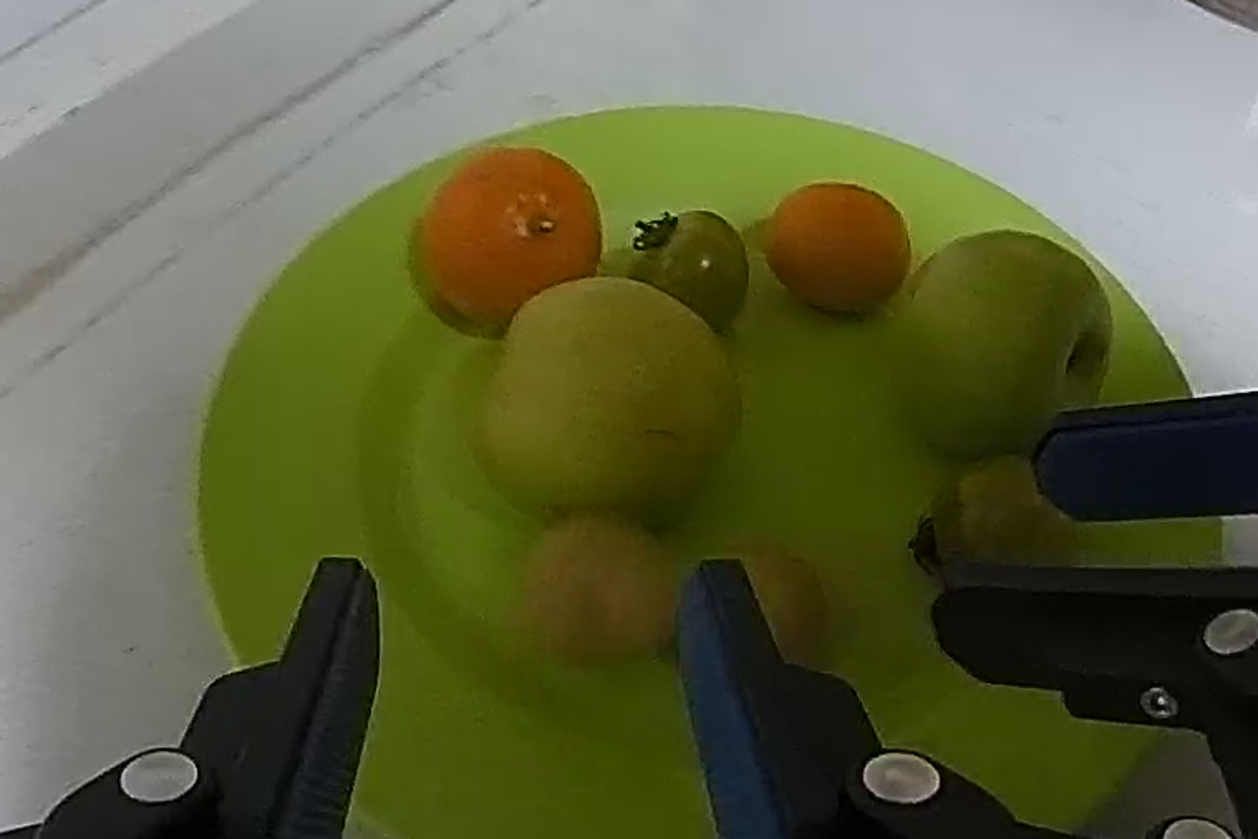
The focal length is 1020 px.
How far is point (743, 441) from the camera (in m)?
0.22
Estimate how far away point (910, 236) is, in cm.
25.5
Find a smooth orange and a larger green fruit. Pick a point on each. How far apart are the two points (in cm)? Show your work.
Smooth orange: at (517, 224), depth ≈ 22.7 cm
Larger green fruit: at (609, 403), depth ≈ 17.9 cm
Difference across the image ≈ 4.0 cm
Depth difference = 22.7 - 17.9 = 4.8 cm
Total distance = √(difference across the image² + depth difference²) = √(4.0² + 4.8²) = 6.2 cm
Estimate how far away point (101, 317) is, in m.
0.27
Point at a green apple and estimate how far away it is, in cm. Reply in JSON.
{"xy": [1005, 320], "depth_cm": 18.4}
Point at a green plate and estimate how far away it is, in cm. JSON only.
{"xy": [544, 785], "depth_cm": 15.8}
